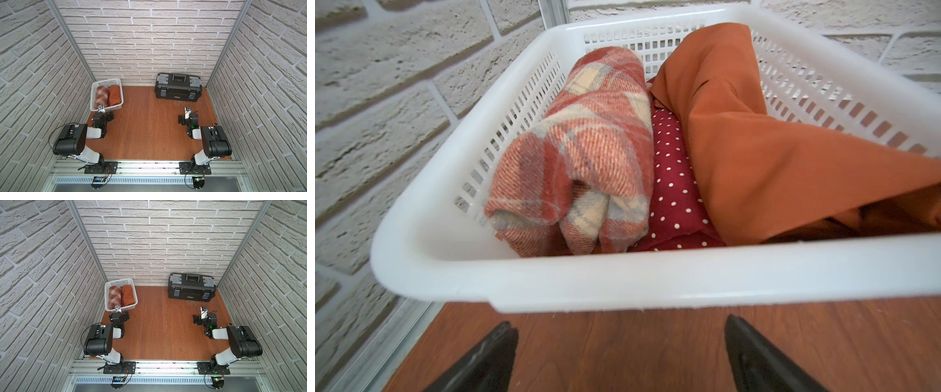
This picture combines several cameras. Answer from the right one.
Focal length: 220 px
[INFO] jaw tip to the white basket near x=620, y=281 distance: 0.025 m.
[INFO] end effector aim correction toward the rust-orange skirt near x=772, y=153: Right 0.078 m; up 0.057 m.
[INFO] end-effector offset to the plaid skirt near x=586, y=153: Left 0.019 m; up 0.059 m; forward 0.044 m.
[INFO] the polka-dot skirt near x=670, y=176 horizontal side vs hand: Right.
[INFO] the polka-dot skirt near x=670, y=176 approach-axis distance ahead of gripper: 0.096 m.
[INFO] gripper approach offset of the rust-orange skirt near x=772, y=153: 0.050 m.
